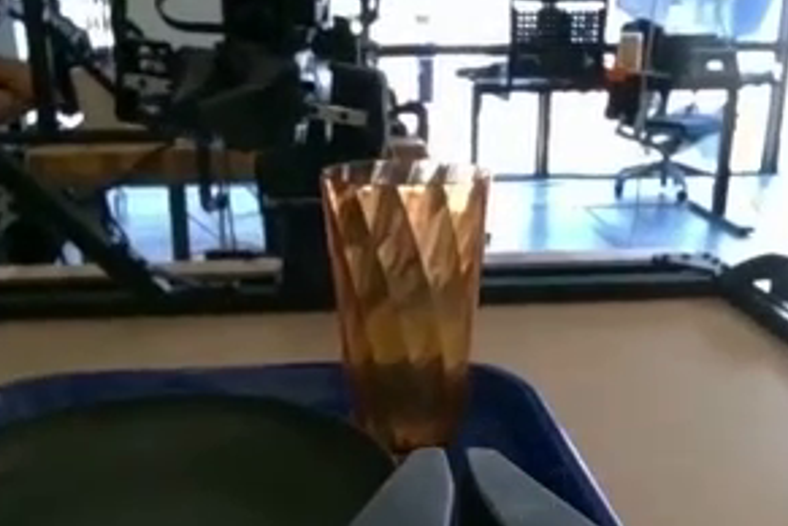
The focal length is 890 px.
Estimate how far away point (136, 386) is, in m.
0.584
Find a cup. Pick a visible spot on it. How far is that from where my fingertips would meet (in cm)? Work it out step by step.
Where the fingertips would meet: pixel (470, 505), depth ≈ 10.9 cm
Cup: pixel (407, 204), depth ≈ 47.5 cm
Ahead = object depth - fingertip depth = 47.5 - 10.9 = 36.6 cm
Right of the fingertips ≈ 0.2 cm
Down from the fingertips ≈ -9.9 cm
Total distance = sqrt(ahead^2 + right^2 + down^2) = sqrt(36.6^2 + 0.2^2 + (-9.9)^2) = 37.9 cm
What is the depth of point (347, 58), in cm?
57.8
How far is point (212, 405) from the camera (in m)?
0.505
